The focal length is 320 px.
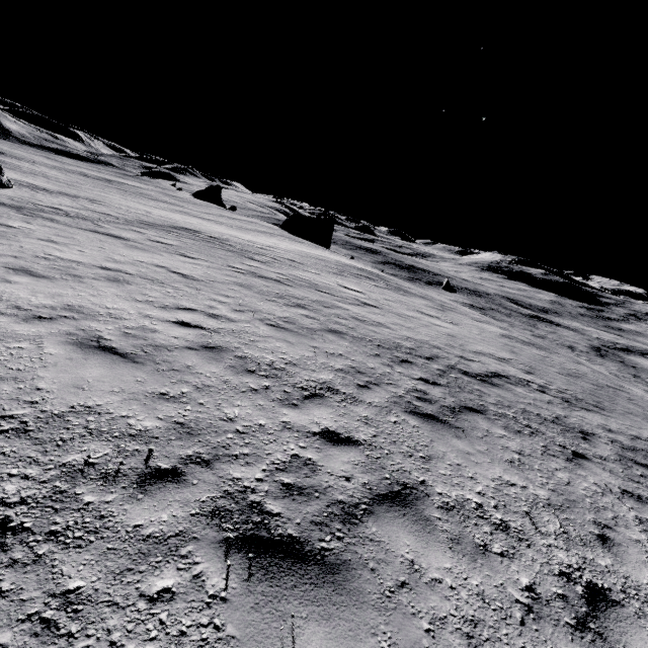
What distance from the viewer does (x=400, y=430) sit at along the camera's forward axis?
5457 mm

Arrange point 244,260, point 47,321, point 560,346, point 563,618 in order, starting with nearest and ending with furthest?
point 563,618 → point 47,321 → point 244,260 → point 560,346

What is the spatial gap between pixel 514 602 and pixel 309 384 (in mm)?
3907

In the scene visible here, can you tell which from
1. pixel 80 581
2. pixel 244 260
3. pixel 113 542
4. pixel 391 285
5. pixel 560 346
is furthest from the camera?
pixel 560 346

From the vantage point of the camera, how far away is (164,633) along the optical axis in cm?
217

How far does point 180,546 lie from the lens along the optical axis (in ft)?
8.89

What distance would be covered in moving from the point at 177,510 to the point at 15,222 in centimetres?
1394

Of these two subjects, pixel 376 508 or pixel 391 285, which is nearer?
pixel 376 508

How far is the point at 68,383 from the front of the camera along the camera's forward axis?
13.6 ft

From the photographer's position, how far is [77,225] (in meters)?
14.1

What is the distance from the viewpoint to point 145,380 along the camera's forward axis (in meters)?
4.66

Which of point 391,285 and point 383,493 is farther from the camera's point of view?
point 391,285

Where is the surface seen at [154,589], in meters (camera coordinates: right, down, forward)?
(-1.24, 1.95, 2.38)

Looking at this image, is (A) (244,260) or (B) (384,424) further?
(A) (244,260)

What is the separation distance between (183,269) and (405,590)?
1097cm

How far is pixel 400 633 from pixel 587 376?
62.6ft

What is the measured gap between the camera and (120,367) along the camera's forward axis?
15.7ft

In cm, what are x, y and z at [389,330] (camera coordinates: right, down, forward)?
(234, 24, 1161)

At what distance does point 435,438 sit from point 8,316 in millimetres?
7339

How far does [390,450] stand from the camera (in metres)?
4.85

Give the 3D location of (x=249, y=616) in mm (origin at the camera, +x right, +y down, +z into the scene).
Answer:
(-551, 2162, 2398)

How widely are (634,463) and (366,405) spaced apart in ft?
22.0

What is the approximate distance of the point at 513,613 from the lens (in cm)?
304
